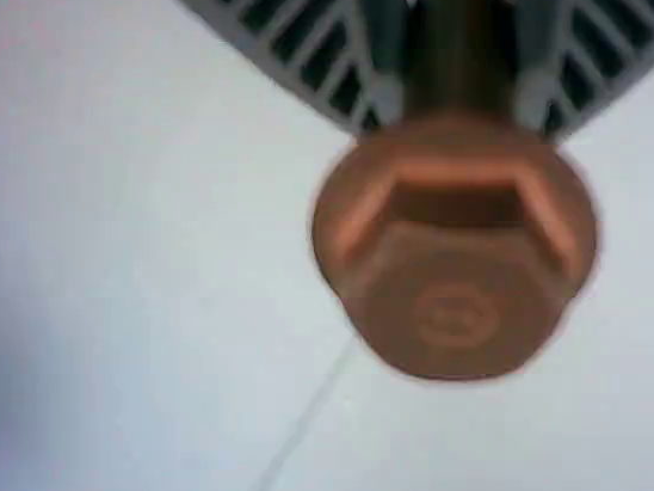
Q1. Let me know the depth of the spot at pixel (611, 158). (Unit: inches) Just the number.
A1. 10.9

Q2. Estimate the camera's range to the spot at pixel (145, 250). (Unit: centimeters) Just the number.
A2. 28.0

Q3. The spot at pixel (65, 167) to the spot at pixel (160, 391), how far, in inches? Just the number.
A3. 4.9

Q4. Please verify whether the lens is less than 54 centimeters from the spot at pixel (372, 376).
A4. Yep

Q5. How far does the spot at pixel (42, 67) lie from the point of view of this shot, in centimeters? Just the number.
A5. 27.8

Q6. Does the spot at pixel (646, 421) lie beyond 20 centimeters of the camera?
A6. Yep

